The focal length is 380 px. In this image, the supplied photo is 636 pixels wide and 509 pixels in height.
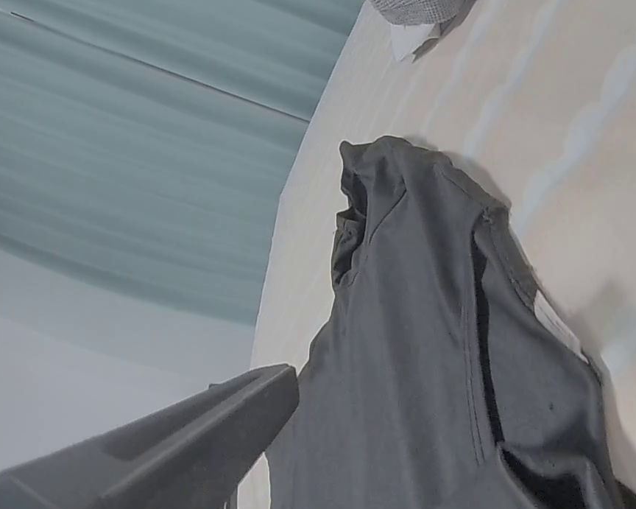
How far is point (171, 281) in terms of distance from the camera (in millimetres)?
2552

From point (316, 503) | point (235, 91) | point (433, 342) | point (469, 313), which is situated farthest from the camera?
point (235, 91)

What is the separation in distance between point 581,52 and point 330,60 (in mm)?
1576

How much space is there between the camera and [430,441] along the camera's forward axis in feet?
0.609

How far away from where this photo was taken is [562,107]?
0.451 feet

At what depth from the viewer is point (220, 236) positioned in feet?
7.891

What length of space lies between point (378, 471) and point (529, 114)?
0.782 feet

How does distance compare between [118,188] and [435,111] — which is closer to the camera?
[435,111]

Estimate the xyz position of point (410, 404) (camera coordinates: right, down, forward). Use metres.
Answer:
(0.048, 0.086, 0.213)

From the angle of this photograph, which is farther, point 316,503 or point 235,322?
point 235,322

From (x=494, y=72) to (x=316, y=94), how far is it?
61.75 inches

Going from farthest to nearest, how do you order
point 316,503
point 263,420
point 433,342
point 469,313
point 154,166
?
point 154,166
point 316,503
point 433,342
point 469,313
point 263,420

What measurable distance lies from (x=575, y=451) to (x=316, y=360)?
345mm

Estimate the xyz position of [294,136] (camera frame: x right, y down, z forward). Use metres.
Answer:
(-0.131, -0.552, 1.831)

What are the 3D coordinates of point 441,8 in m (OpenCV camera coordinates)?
(0.087, -0.193, 0.251)

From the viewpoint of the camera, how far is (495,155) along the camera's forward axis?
185 mm

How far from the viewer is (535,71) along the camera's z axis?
0.159 metres

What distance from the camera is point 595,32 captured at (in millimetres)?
118

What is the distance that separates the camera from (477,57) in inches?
8.88

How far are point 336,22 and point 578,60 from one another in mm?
1533

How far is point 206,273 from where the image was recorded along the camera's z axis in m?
2.661

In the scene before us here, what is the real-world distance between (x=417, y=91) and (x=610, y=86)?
0.238m

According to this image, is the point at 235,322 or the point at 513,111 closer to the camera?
the point at 513,111
